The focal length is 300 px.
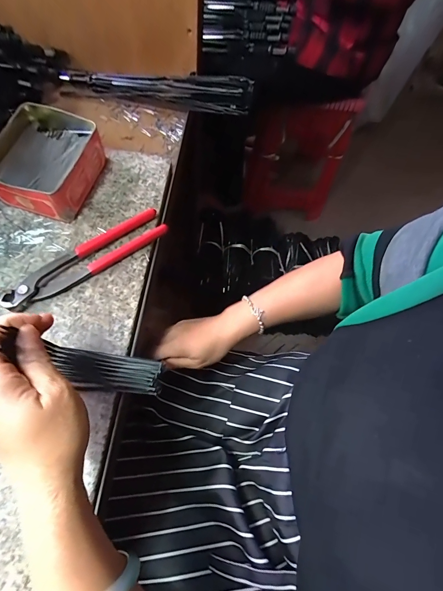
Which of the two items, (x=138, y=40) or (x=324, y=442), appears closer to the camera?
(x=324, y=442)

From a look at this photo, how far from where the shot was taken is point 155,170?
0.424m

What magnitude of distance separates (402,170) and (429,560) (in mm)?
2037

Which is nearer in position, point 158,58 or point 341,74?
point 158,58

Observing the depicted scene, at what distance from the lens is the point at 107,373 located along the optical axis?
0.993 ft

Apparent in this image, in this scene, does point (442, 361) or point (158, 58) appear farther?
point (158, 58)

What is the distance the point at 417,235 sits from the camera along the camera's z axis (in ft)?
1.009

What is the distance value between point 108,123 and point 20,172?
17.8 cm

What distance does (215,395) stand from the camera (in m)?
0.431

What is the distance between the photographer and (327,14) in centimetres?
75.9

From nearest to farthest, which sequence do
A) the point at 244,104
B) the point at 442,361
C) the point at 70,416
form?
1. the point at 70,416
2. the point at 442,361
3. the point at 244,104

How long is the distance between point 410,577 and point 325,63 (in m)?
1.003

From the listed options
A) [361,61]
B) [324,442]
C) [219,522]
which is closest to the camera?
[324,442]

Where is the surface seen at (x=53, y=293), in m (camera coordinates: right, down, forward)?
(-0.187, 0.001, 0.335)

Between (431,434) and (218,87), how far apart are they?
19.35 inches

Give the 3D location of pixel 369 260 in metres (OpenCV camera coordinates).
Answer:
(0.176, -0.038, 0.374)

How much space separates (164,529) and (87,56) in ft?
2.328

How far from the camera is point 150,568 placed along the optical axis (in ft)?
1.111

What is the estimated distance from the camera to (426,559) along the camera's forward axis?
155 millimetres

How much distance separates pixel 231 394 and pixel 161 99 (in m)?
0.457

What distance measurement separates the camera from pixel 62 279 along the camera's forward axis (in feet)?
1.135

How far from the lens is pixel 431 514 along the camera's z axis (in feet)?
0.551

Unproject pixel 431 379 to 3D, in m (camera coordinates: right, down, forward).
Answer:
(0.150, 0.062, 0.215)
